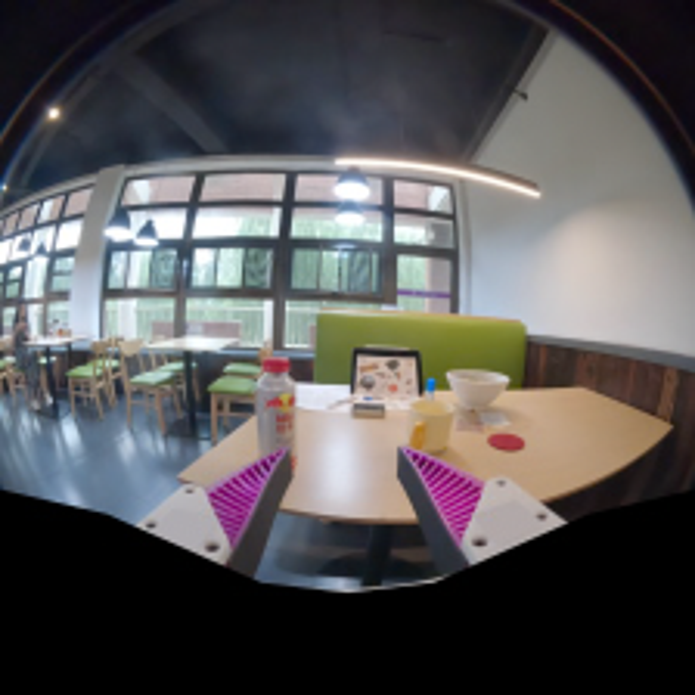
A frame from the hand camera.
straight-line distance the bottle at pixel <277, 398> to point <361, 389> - 54.0 centimeters
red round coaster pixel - <507, 442>
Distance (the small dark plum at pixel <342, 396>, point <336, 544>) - not in this picture
